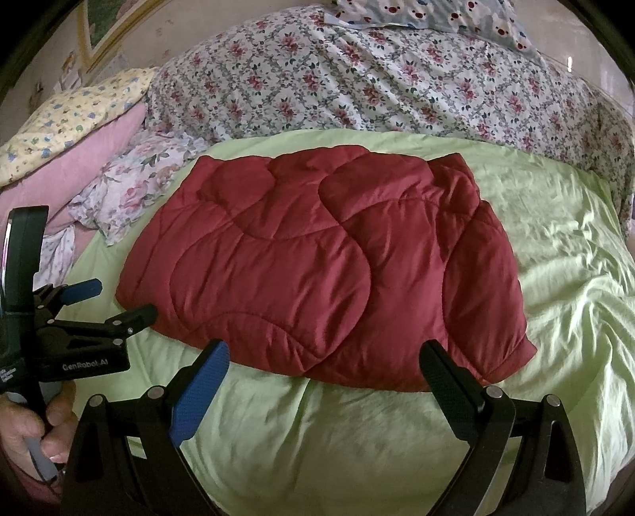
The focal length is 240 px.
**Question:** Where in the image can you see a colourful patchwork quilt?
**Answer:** Not in view.

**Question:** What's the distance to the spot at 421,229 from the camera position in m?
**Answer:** Approximately 0.205 m.

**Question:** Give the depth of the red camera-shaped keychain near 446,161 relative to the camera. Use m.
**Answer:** No red camera-shaped keychain visible.

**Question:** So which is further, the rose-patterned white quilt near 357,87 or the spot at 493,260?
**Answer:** The rose-patterned white quilt near 357,87.

